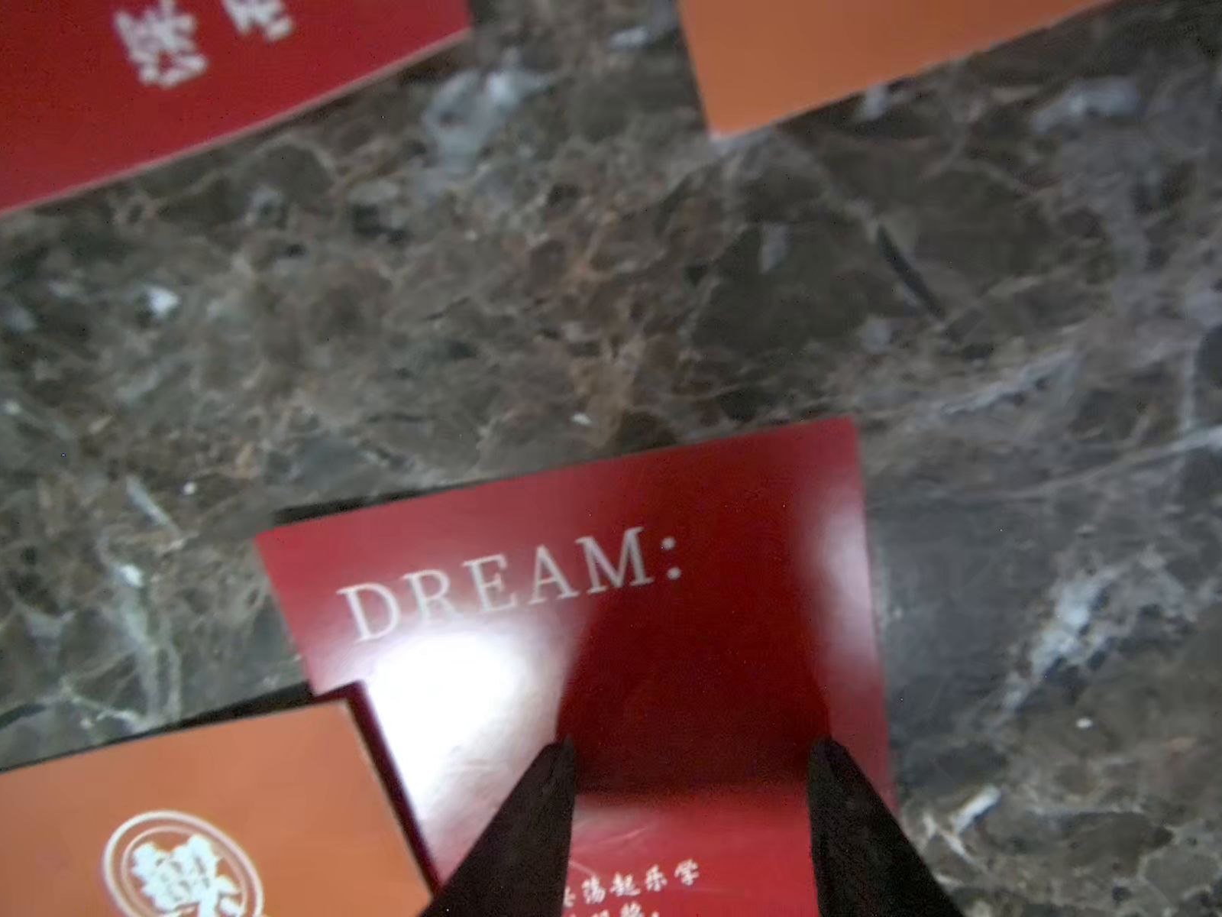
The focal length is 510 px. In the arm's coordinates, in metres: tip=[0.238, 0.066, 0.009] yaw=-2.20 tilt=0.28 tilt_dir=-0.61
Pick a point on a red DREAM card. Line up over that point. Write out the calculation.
Red DREAM card: pixel (632, 606)
Spot straight below the gripper: (689, 763)
Offset right in the image ≈ -0.010 m
Offset up in the image ≈ 0.030 m
Image right, in the arm's axes = (cos(yaw), sin(yaw)) = (cos(-2.20), sin(-2.20)) = (-0.589, -0.808)
Image up, in the arm's axes = (-sin(yaw), cos(yaw)) = (0.808, -0.589)
Move = offset right × image right + offset up × image up = -0.010 × (-0.589, -0.808) + 0.030 × (0.808, -0.589) = (0.030, -0.010) m
Target = tip + move = (0.238, 0.066) + (0.030, -0.010) = (0.268, 0.056) m
Distance to move = √(0.030² + (-0.010)²) = 0.032 m
Lined up already (within 0.02 m)? 0.032 ≥ 0.02, so no
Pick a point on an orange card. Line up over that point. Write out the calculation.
Orange card: pixel (234, 819)
Spot straight below the gripper: (689, 763)
Offset right in the image ≈ -0.087 m
Offset up in the image ≈ -0.011 m
Image right, in the arm's axes = (cos(yaw), sin(yaw)) = (cos(-2.20), sin(-2.20)) = (-0.589, -0.808)
Image up, in the arm's axes = (-sin(yaw), cos(yaw)) = (0.808, -0.589)
Move = offset right × image right + offset up × image up = -0.087 × (-0.589, -0.808) + (-0.011) × (0.808, -0.589) = (0.042, 0.077) m
Target = tip + move = (0.238, 0.066) + (0.042, 0.077) = (0.280, 0.143) m
Distance to move = √(0.042² + 0.077²) = 0.088 m
Lined up already (within 0.02 m)? 0.088 ≥ 0.02, so no
